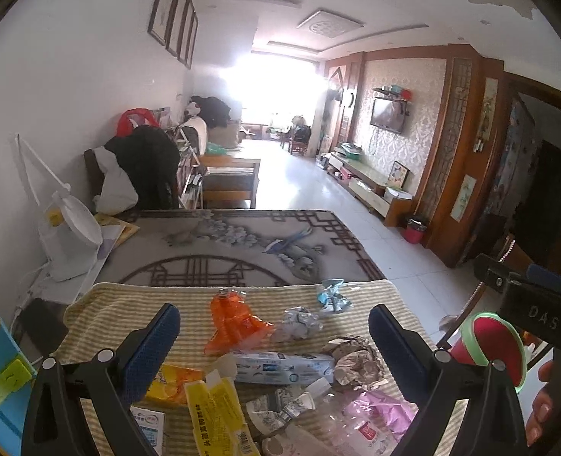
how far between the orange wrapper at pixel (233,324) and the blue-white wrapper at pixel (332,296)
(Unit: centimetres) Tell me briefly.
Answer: Best guess: 19.4 centimeters.
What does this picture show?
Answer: A bright room with a table covered in colourful crumpled wrappers and packets, with black gripper fingers in front and a TV on the wall further back.
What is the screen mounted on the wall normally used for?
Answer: Watching shows or videos
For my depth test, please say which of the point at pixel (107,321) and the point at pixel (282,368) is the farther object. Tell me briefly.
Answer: Probably the point at pixel (107,321).
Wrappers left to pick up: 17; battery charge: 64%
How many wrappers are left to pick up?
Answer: 17 wrappers
